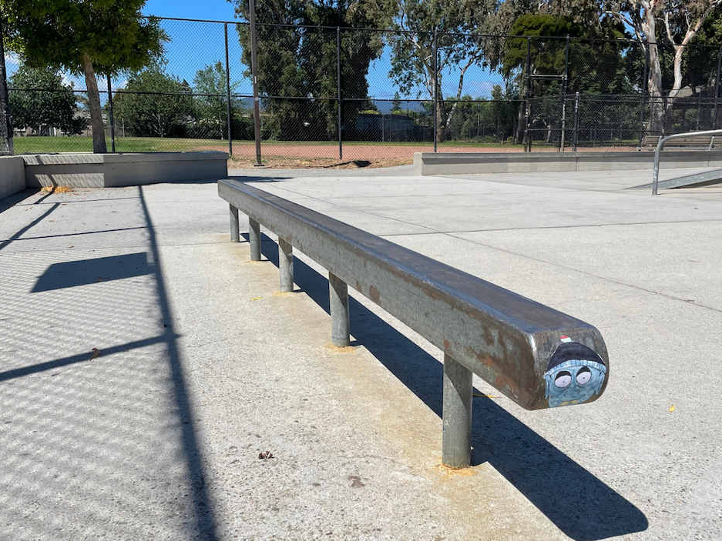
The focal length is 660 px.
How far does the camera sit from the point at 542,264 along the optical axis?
18.0ft

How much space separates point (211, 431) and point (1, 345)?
1702mm

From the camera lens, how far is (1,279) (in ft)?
16.7

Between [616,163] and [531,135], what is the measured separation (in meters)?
3.61

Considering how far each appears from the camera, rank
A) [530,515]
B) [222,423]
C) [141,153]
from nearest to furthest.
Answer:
1. [530,515]
2. [222,423]
3. [141,153]

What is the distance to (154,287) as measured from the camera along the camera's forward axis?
4814mm

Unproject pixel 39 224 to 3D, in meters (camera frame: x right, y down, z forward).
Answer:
(-3.90, -0.56, 8.04)

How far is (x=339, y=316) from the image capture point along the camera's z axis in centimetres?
343

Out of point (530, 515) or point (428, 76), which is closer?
point (530, 515)

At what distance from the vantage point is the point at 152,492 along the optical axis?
6.91 feet

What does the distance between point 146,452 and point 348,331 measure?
136 centimetres

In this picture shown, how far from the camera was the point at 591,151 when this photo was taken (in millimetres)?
20760

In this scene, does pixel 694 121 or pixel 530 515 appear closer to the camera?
pixel 530 515

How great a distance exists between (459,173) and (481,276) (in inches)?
524

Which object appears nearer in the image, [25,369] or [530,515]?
[530,515]

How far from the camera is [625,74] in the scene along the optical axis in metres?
43.3

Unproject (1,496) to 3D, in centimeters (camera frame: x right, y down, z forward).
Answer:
(-113, 71, 208)

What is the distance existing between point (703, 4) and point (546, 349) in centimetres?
4222

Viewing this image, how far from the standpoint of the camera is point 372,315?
414 centimetres

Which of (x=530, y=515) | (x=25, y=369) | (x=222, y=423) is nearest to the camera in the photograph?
(x=530, y=515)

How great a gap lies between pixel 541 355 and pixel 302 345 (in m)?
2.12

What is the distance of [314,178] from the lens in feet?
53.5

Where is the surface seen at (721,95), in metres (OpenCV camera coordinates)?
(15.95, -7.73, 28.76)
